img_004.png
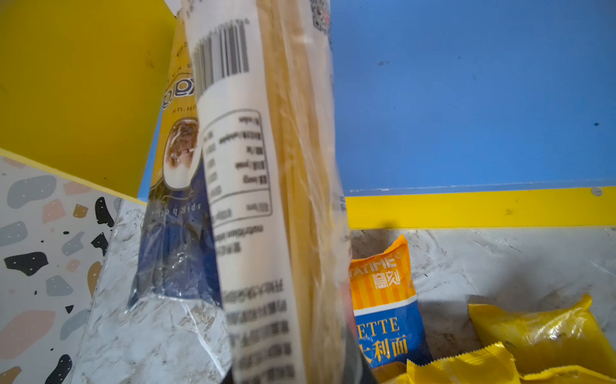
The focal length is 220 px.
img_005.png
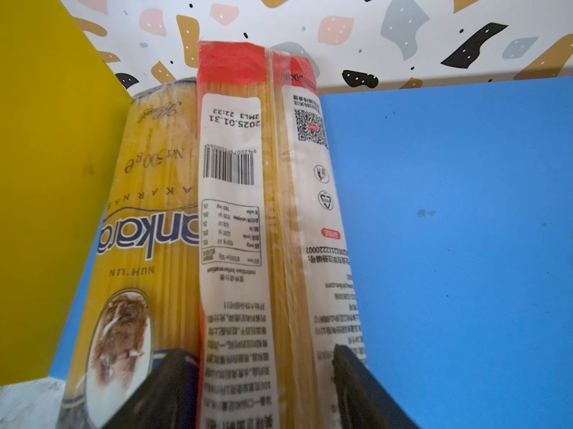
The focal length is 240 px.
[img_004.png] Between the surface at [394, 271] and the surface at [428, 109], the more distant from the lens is the surface at [394, 271].
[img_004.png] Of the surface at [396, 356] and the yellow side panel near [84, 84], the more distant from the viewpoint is the surface at [396, 356].
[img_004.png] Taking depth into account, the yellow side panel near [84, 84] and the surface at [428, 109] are 253 millimeters apart.
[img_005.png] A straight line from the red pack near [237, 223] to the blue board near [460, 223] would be 124 millimeters long.
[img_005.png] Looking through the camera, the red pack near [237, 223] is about 112 millimeters away.
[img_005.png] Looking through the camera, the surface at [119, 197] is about 139 millimeters away.
